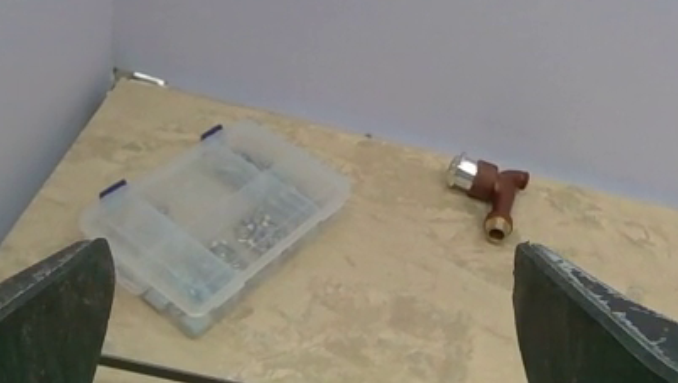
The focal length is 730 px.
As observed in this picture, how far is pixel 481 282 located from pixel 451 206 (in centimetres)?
9.9

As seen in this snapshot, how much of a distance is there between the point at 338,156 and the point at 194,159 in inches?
6.51

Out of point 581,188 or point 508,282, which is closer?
point 508,282

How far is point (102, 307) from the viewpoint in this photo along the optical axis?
0.144 metres

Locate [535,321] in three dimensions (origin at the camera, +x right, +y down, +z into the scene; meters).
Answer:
(0.035, 0.023, 0.130)

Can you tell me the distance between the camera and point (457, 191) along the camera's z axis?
2.486 ft

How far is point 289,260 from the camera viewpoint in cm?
64.4

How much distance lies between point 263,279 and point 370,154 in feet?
0.703

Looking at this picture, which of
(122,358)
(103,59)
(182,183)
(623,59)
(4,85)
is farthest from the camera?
(103,59)

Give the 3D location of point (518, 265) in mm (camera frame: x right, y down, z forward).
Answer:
(34, 14, 141)

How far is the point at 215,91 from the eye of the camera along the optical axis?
2.653 feet

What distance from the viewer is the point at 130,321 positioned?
56.9 centimetres

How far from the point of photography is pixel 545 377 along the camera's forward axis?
0.409ft

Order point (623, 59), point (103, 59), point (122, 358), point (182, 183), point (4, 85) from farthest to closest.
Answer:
1. point (103, 59)
2. point (623, 59)
3. point (182, 183)
4. point (4, 85)
5. point (122, 358)

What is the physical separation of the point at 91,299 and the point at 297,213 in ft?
1.660

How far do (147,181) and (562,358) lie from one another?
1.789ft

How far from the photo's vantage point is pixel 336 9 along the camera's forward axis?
28.76 inches

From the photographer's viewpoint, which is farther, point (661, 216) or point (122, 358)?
point (661, 216)

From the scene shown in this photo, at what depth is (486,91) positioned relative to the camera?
0.761m

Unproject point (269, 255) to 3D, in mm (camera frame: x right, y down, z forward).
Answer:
(-57, 52, 600)

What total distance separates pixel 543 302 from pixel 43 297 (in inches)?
3.21

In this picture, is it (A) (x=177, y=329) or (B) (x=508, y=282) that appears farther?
(B) (x=508, y=282)

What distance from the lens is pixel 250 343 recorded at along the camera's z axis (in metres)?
0.573
